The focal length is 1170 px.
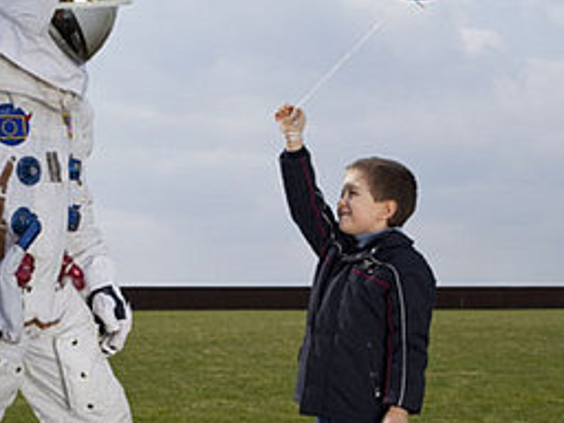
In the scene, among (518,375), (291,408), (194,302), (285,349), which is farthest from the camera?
(194,302)

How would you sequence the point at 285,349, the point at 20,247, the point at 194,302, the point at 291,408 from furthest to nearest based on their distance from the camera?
the point at 194,302, the point at 285,349, the point at 291,408, the point at 20,247

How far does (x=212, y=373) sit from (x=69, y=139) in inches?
356

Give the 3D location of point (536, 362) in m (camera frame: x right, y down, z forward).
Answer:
(3.18, 1.91, 15.06)

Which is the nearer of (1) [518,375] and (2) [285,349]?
(1) [518,375]

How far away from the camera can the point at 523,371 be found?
13959mm

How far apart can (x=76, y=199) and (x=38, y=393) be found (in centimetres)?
73

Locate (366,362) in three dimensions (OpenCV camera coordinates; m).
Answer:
(0.29, 0.52, 4.03)

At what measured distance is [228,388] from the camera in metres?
11.7

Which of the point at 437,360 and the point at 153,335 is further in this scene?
the point at 153,335

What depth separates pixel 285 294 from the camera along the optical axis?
3069cm

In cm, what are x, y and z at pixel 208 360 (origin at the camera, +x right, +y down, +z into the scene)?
(-92, 186, 1455)

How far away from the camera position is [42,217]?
13.1 feet

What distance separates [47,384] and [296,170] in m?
1.20

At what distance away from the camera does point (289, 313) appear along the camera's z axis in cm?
2680

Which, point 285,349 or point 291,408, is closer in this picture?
point 291,408

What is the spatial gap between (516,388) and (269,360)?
3541 millimetres

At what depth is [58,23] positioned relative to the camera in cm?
413

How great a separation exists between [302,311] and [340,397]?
82.1ft

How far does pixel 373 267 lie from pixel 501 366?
10.7 meters

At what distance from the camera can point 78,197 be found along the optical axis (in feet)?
14.0

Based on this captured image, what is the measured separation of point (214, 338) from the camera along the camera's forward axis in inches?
719

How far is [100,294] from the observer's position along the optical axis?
4.29 m
